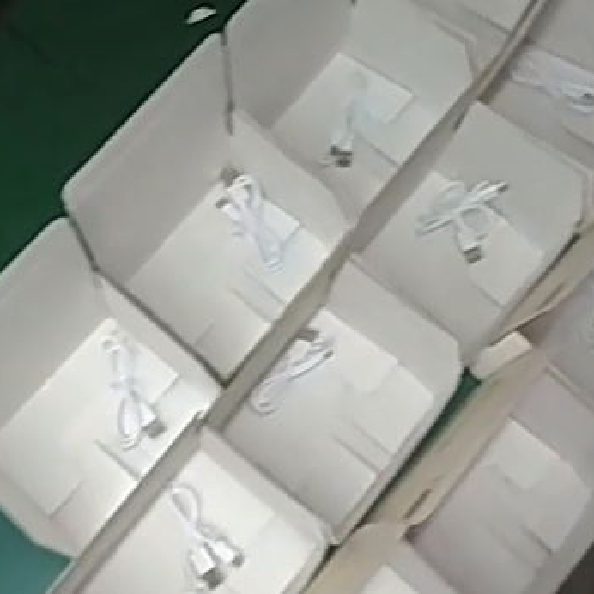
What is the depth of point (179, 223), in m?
0.595
